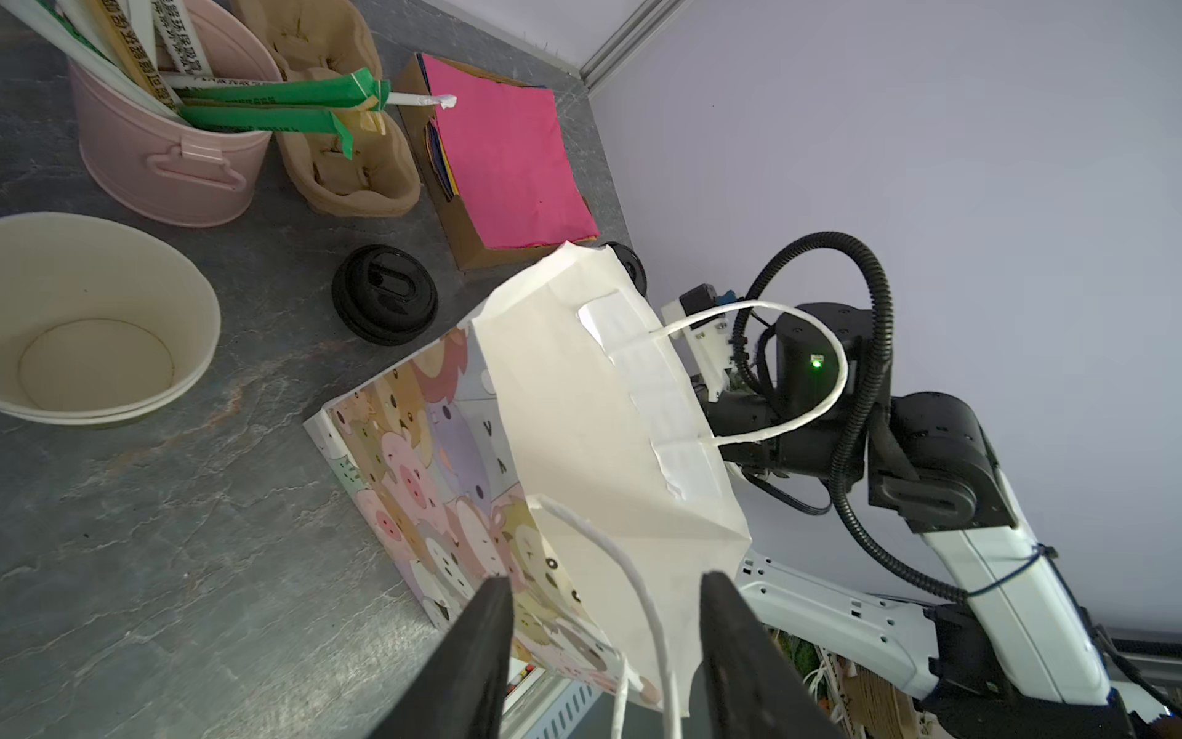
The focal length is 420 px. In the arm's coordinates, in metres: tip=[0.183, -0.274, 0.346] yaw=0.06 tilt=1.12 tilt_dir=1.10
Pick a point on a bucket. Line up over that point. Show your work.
Bucket: at (108, 306)
Spot straight below the gripper: (266, 574)
Gap right in the image ≈ -0.124 m
Gap up in the image ≈ 0.139 m
Image right, in the arm's axes = (cos(yaw), sin(yaw)) = (cos(0.06), sin(0.06)) = (0.998, 0.060)
Image up, in the arm's axes = (-sin(yaw), cos(yaw)) = (-0.060, 0.998)
Move = gap right × image right + gap up × image up = -0.124 × (0.998, 0.060) + 0.139 × (-0.060, 0.998) = (-0.132, 0.131) m
New position = tip + move = (0.183, -0.274) + (-0.132, 0.131) = (0.051, -0.143) m
Length of the move = √((-0.132)² + 0.131²) = 0.186 m
Lined up already (within 0.02 m)? 0.186 ≥ 0.02, so no
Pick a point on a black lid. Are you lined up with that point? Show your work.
Black lid: at (383, 288)
Spot straight below the gripper: (266, 574)
Gap right in the image ≈ 0.021 m
Gap up in the image ≈ 0.223 m
Image right, in the arm's axes = (cos(yaw), sin(yaw)) = (cos(0.06), sin(0.06)) = (0.998, 0.060)
Image up, in the arm's axes = (-sin(yaw), cos(yaw)) = (-0.060, 0.998)
Move = gap right × image right + gap up × image up = 0.021 × (0.998, 0.060) + 0.223 × (-0.060, 0.998) = (0.008, 0.224) m
New position = tip + move = (0.183, -0.274) + (0.008, 0.224) = (0.191, -0.050) m
Length of the move = √(0.008² + 0.224²) = 0.224 m
Lined up (within 0.02 m)? 0.224 ≥ 0.02, so no
